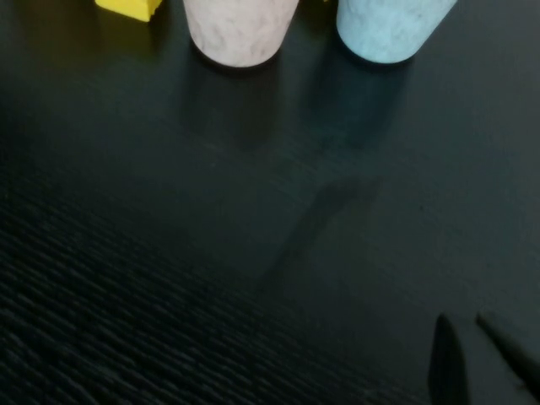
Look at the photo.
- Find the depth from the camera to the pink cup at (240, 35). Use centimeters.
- approx. 30.8 cm
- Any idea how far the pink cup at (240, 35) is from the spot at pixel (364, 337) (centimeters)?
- approx. 18.9 cm
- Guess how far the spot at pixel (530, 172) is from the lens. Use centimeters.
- approx. 33.2 cm
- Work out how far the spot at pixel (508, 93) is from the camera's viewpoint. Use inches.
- approx. 14.1 in
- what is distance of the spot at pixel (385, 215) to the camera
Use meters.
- approx. 0.304 m
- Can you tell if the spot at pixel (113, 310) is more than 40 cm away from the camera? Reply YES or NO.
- NO
